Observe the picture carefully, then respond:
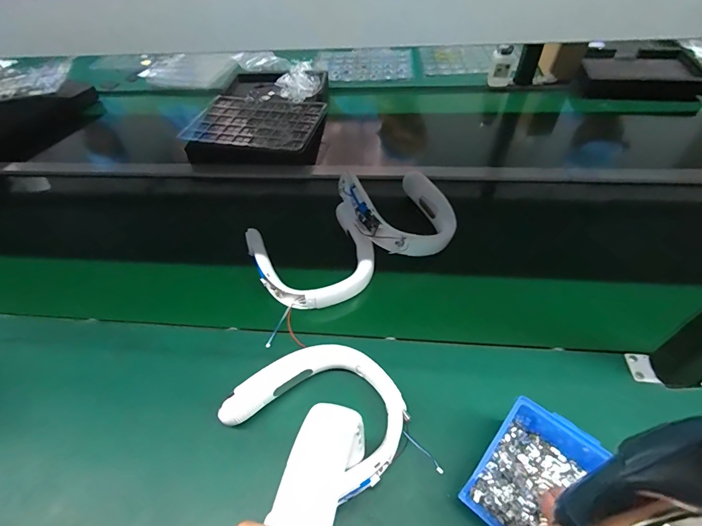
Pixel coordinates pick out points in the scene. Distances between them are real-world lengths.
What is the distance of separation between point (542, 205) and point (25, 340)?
137.4cm

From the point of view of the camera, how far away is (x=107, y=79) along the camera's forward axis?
1.256 metres

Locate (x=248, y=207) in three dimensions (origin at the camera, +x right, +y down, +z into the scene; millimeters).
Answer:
(-511, -276, 1828)

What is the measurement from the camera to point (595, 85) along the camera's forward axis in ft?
3.618

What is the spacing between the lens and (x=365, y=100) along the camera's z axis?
1.285 m

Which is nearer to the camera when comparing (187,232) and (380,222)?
(380,222)

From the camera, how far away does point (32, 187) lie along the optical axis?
5.116 feet

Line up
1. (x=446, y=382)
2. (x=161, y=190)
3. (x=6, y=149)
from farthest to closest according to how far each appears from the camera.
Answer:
(x=161, y=190) → (x=6, y=149) → (x=446, y=382)

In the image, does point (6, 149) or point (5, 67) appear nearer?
point (6, 149)

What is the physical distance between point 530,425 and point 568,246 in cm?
95.8

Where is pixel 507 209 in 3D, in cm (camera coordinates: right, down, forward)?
(52.5, -18.1, 128.4)

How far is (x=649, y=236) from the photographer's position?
1115 mm

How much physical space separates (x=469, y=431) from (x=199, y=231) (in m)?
1.789

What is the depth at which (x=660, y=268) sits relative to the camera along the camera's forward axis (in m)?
1.102

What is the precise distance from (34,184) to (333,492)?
76.73 inches

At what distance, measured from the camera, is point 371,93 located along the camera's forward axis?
1.258 meters

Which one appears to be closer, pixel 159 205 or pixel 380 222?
pixel 380 222

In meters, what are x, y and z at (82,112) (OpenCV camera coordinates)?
(-0.846, -0.476, 1.135)

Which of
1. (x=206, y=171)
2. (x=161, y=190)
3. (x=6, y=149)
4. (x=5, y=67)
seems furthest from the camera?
(x=161, y=190)

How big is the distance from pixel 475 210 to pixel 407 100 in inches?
17.31

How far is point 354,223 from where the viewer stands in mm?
685

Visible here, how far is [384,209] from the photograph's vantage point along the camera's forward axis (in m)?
0.833

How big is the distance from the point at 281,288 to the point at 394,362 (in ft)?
0.713
